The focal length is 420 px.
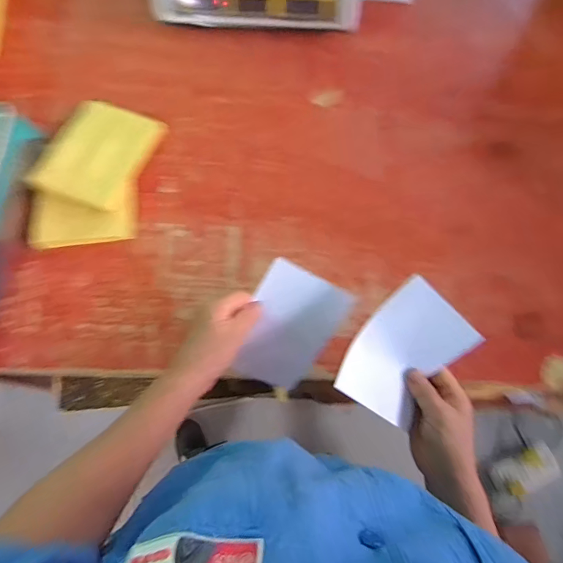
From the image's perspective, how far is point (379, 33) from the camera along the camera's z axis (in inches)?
27.65

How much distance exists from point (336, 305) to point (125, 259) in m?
0.30

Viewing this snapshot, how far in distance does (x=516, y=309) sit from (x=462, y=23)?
1.676ft

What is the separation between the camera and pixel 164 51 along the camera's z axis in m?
0.69

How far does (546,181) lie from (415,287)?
1.209ft

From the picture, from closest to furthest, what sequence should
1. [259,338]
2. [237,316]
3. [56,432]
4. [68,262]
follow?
1. [237,316]
2. [259,338]
3. [68,262]
4. [56,432]

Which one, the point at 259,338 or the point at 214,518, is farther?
the point at 259,338

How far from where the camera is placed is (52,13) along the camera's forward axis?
72.8 cm

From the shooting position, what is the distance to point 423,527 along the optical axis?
30.6 centimetres

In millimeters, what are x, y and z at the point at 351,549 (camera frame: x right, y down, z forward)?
(44, 167, 260)

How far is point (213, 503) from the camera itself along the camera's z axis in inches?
10.28

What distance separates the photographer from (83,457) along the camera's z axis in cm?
35.6

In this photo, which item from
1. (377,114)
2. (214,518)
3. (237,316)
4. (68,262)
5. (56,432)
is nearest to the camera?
(214,518)

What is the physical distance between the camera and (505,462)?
1.36 m

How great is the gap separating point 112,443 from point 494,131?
2.241ft

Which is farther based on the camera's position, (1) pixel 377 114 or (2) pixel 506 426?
(2) pixel 506 426

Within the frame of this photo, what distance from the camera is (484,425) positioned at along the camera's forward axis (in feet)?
4.51

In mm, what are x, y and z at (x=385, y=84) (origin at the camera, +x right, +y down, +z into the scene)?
(165, -313, 668)

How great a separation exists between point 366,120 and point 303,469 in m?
0.53

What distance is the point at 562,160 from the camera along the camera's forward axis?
2.126 ft

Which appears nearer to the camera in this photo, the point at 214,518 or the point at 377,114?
the point at 214,518

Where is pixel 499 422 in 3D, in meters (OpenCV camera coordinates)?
(0.710, 0.460, 1.367)

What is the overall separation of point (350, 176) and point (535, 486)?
50.62 inches
